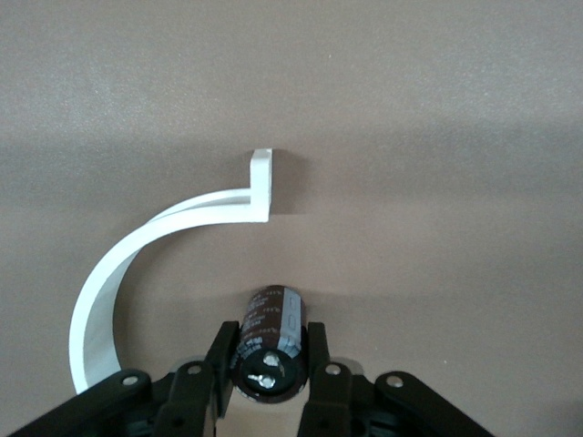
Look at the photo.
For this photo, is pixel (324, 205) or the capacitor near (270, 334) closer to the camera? the capacitor near (270, 334)
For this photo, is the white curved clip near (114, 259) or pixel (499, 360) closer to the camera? the white curved clip near (114, 259)
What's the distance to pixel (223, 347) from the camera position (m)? approximately 0.137 metres
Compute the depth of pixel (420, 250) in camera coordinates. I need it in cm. approximately 16.2 centimetres
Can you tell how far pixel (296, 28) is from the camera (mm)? approximately 141 millimetres
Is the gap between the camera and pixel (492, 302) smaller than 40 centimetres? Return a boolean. true
